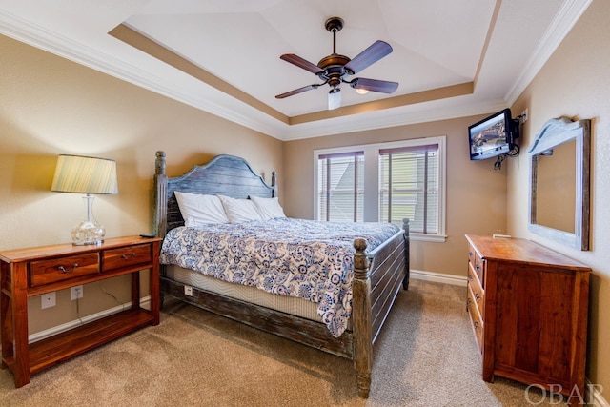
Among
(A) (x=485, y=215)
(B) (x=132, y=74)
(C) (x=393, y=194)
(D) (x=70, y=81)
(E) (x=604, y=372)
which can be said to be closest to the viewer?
(E) (x=604, y=372)

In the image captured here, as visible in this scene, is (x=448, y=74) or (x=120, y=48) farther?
(x=448, y=74)

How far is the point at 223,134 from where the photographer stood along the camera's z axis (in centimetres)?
370

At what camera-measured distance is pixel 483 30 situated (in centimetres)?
216

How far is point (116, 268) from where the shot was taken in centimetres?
209

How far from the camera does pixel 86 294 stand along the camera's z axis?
231 centimetres

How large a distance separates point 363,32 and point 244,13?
109cm

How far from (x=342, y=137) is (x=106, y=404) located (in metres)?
4.21

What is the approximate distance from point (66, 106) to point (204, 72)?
4.38 feet

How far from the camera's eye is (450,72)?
9.59 feet

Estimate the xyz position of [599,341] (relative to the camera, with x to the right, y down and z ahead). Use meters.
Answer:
(1.64, 0.77, 1.39)

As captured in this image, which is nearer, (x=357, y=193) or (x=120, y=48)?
(x=120, y=48)

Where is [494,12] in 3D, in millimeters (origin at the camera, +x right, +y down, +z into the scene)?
(1415, -1426, 1868)

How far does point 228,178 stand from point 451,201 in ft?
10.7

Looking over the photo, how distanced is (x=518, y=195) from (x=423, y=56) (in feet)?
6.11

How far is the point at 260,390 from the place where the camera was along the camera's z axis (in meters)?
1.60

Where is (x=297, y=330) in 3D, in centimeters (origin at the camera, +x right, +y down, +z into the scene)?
(-5, 92, 181)

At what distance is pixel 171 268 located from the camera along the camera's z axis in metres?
2.65

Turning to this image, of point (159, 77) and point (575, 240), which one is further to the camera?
point (159, 77)

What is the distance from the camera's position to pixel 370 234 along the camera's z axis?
2.25 metres

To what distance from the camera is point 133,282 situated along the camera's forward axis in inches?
103

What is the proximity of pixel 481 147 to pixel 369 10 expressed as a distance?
2.17m

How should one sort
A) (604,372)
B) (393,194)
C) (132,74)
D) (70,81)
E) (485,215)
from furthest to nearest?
(393,194) > (485,215) > (132,74) > (70,81) > (604,372)
